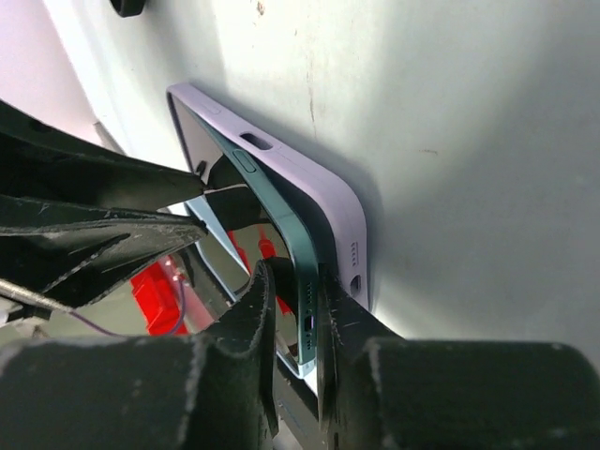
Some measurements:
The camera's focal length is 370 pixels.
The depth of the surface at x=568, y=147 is 2.5 inches.
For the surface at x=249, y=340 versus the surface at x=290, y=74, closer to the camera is the surface at x=249, y=340.
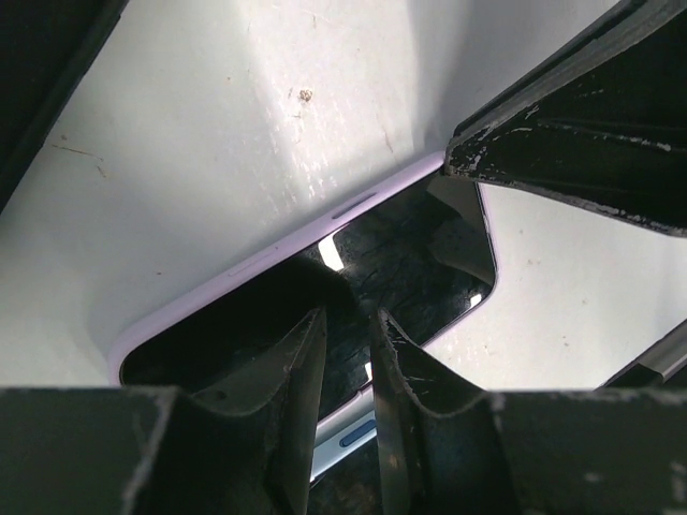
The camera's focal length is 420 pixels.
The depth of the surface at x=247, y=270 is 5.7 inches.
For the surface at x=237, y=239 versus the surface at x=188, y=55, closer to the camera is the surface at x=188, y=55.
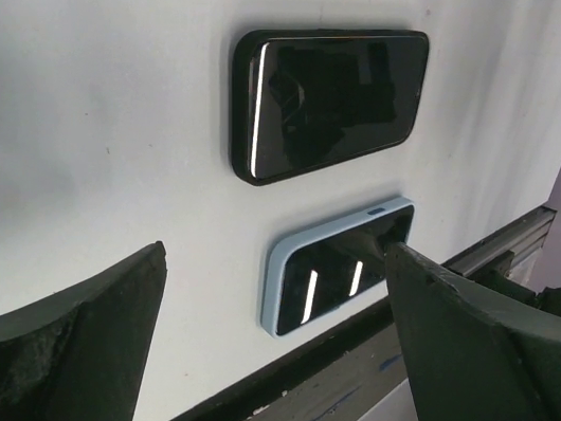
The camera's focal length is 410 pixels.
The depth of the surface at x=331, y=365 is 14.6 inches.
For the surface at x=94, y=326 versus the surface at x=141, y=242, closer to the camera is the surface at x=94, y=326.
